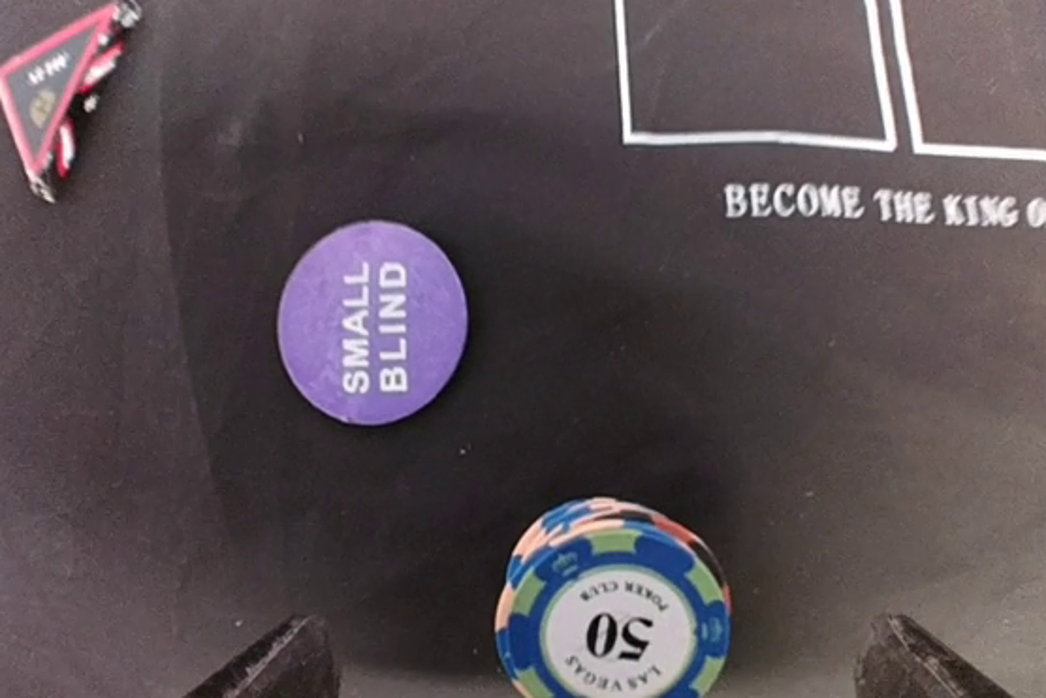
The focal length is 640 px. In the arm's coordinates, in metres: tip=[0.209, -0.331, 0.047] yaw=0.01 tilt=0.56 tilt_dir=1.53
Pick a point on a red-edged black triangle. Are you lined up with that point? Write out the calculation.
Red-edged black triangle: at (66, 81)
Where the gripper would land: (596, 637)
Error right in the image ≈ -0.165 m
Error up in the image ≈ 0.137 m
Image right, in the arm's axes = (cos(yaw), sin(yaw)) = (cos(0.01), sin(0.01)) = (1.000, 0.010)
Image up, in the arm's axes = (-sin(yaw), cos(yaw)) = (-0.010, 1.000)
Move = error right × image right + error up × image up = -0.165 × (1.000, 0.010) + 0.137 × (-0.010, 1.000) = (-0.166, 0.135) m
Target = tip + move = (0.209, -0.331) + (-0.166, 0.135) = (0.043, -0.196) m
Length of the move = √((-0.166)² + 0.135²) = 0.214 m
Lined up (within 0.02 m)? 0.214 ≥ 0.02, so no
